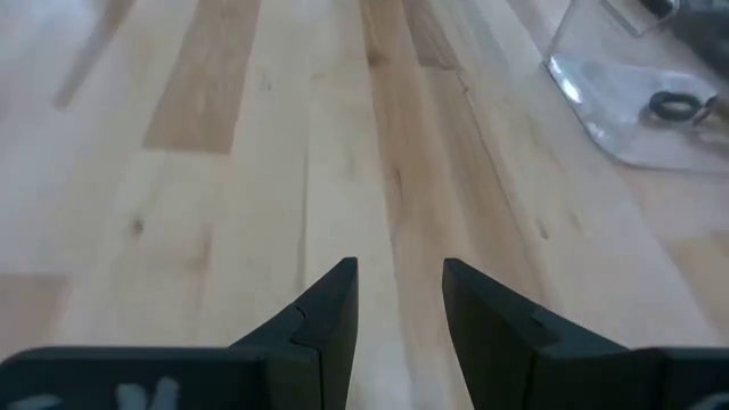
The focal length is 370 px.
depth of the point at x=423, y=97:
27.3 cm
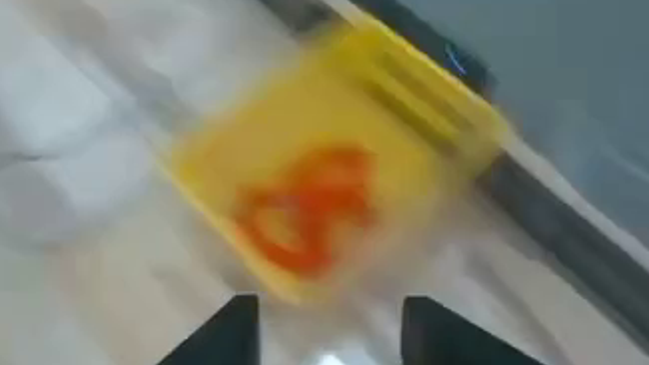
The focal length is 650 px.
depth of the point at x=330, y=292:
35.3 cm
